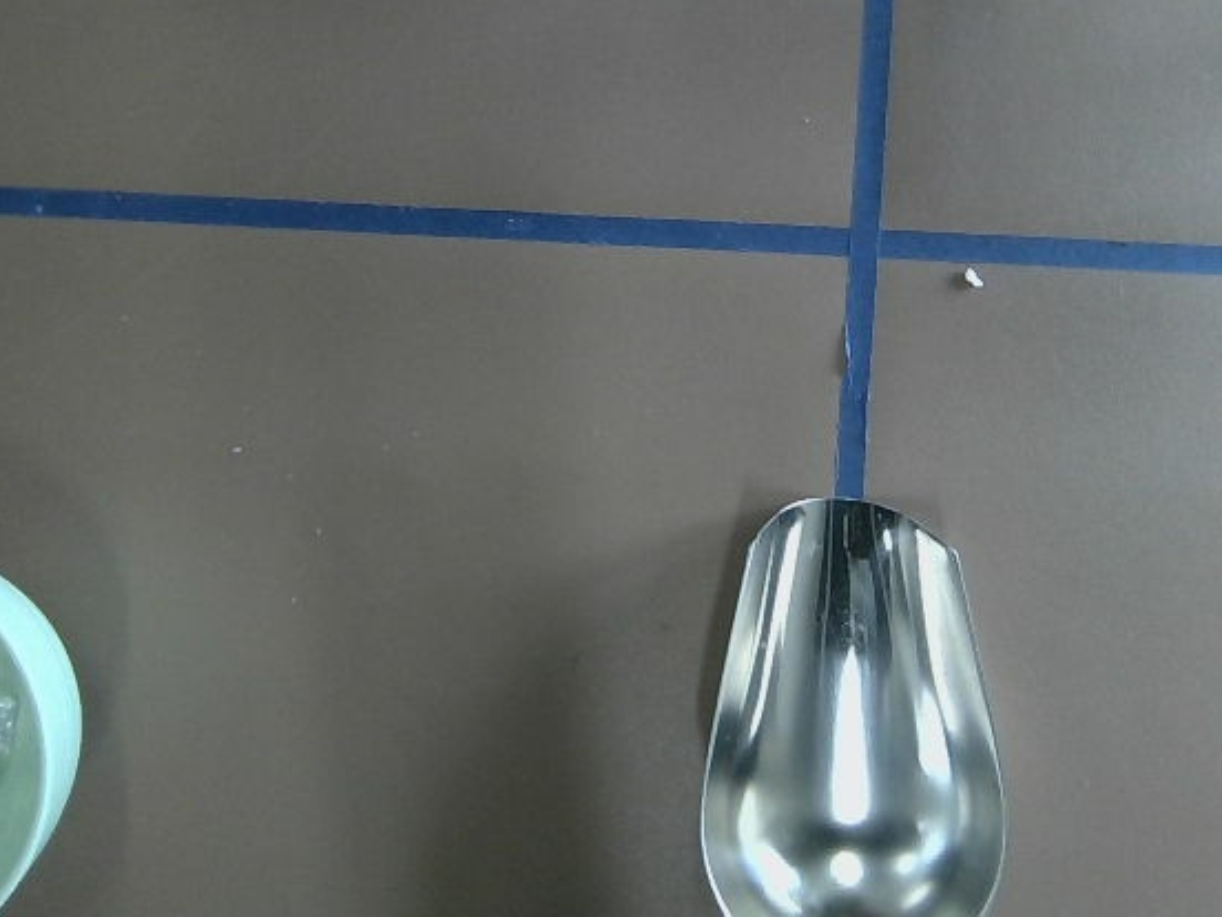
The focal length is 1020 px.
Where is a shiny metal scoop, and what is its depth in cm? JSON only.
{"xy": [853, 794], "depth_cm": 33.4}
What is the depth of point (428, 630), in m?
0.359
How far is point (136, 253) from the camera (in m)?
0.356
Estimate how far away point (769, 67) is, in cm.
35.4
